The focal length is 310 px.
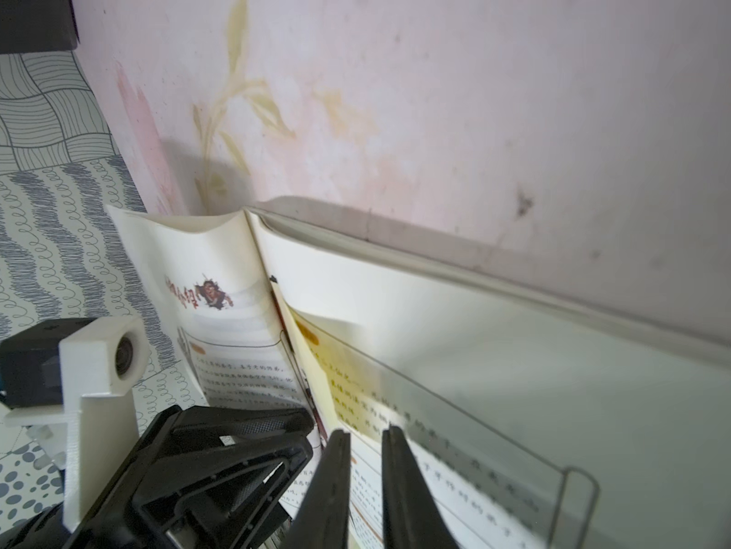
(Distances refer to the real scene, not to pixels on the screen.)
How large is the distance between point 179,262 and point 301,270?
0.230ft

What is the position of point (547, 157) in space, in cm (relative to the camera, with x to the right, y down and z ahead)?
(2.9, -1.8, 5.0)

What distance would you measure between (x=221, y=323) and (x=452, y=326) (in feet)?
0.415

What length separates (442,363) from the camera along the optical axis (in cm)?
8.4

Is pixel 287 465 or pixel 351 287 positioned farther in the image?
pixel 287 465

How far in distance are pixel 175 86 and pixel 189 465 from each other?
18.6 centimetres

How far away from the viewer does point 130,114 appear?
0.285 meters

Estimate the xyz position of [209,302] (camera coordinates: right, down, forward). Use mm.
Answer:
(-78, 13, 152)

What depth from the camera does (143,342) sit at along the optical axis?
0.165 metres

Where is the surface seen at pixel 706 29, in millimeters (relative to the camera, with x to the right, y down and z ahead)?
(38, -25, 34)

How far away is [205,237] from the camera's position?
0.419ft

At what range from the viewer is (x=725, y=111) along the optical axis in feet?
0.116

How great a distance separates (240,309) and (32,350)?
0.089 meters

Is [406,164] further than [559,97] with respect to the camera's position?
Yes

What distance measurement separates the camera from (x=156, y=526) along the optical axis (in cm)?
14.5

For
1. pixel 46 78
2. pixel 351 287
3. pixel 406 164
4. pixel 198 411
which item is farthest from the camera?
pixel 46 78

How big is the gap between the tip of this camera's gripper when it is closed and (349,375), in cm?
3.1

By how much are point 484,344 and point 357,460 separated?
4.47 inches

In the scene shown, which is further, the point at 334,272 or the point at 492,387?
the point at 334,272

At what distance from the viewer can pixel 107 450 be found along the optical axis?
0.498 feet

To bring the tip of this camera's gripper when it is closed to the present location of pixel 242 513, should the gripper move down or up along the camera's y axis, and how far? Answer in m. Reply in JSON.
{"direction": "down", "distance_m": 0.071}

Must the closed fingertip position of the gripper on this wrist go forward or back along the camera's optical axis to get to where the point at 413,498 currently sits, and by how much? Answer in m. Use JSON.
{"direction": "back", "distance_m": 0.029}

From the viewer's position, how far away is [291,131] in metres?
0.100

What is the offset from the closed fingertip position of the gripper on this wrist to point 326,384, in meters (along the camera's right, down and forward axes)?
(-0.018, -0.001, 0.050)

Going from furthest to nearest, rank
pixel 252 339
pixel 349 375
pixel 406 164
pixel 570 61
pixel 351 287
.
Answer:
pixel 252 339
pixel 349 375
pixel 351 287
pixel 406 164
pixel 570 61

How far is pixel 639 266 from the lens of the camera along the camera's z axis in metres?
0.047

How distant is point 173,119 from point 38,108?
43.5cm
